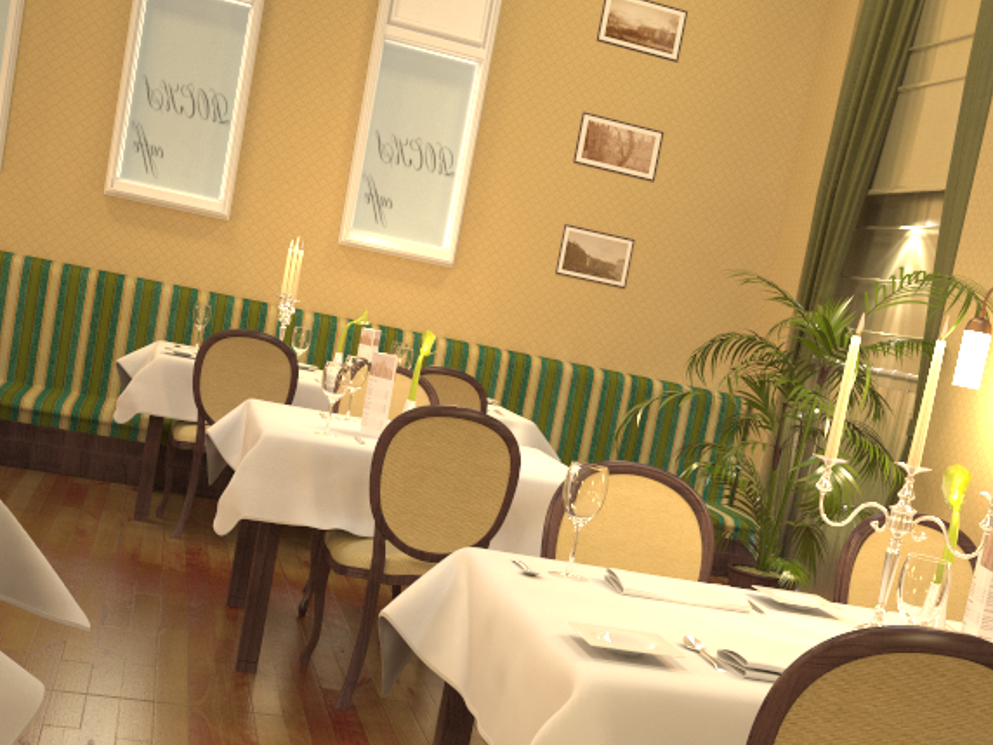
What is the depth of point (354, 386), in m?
5.44
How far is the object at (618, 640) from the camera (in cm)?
245.9
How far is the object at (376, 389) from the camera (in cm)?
512.8
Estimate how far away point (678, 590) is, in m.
3.09
